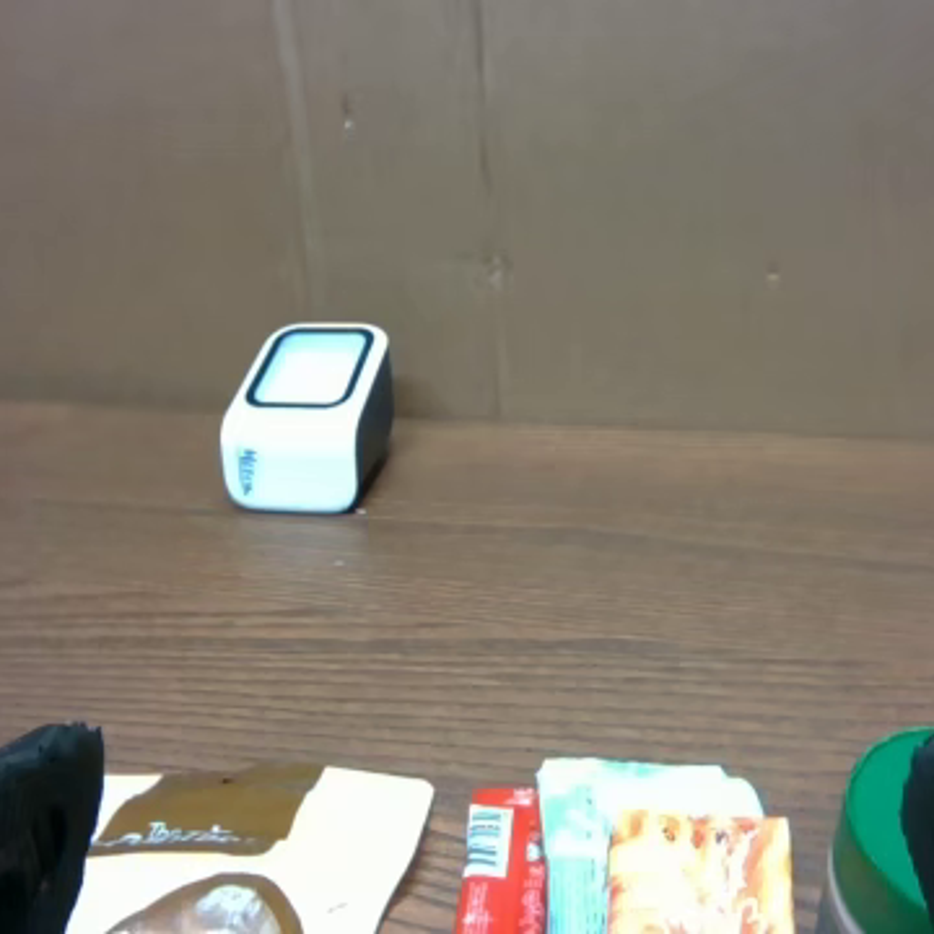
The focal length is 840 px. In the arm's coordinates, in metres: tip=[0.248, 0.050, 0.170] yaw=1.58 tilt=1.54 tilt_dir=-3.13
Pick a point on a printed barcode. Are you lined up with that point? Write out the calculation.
Printed barcode: pixel (489, 818)
Going straight down, the gripper lands: below the image
Error right in the image ≈ -0.016 m
Error up in the image ≈ 0.145 m
Image right, in the arm's axes = (cos(yaw), sin(yaw)) = (cos(1.58), sin(1.58)) = (-0.009, 1.000)
Image up, in the arm's axes = (-sin(yaw), cos(yaw)) = (-1.000, -0.009)
Move = error right × image right + error up × image up = -0.016 × (-0.009, 1.000) + 0.145 × (-1.000, -0.009) = (-0.145, -0.017) m
New position = tip + move = (0.248, 0.050) + (-0.145, -0.017) = (0.103, 0.033) m
Distance to move = √((-0.145)² + (-0.017)²) = 0.146 m
Lined up (within 0.02 m)? 0.146 ≥ 0.02, so no
